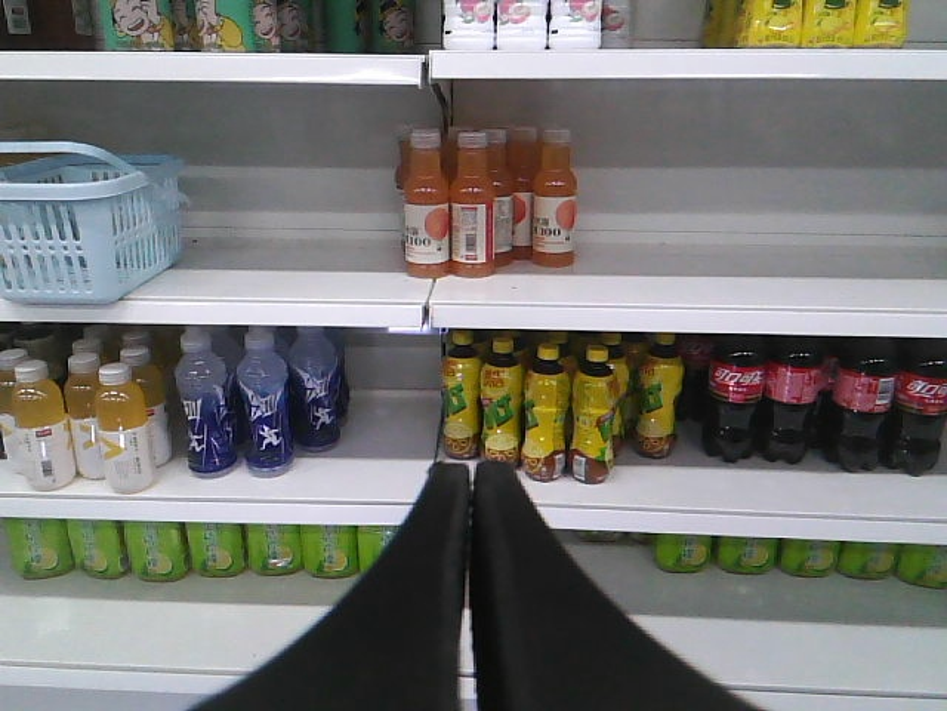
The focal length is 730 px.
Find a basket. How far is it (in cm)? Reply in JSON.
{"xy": [91, 218], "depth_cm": 81.0}
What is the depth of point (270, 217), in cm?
109.6
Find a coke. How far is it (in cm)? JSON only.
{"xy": [863, 393], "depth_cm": 107.3}
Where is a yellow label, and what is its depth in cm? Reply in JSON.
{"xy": [873, 36], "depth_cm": 87.8}
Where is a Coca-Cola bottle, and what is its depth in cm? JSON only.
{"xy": [737, 362], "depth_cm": 109.6}
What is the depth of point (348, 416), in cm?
110.4
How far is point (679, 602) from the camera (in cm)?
121.8
